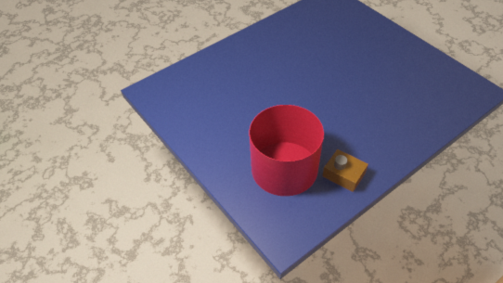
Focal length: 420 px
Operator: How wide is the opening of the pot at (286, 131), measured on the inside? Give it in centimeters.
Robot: 15.3
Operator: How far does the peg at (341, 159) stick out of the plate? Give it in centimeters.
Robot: 2.0
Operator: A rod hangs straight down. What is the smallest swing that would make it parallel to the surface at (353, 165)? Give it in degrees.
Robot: 90
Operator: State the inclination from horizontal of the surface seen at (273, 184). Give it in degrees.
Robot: 90
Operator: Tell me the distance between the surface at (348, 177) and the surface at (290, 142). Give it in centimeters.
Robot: 18.0
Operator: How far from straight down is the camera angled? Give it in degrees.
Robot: 40
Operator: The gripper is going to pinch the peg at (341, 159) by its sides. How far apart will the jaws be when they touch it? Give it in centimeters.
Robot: 2.6
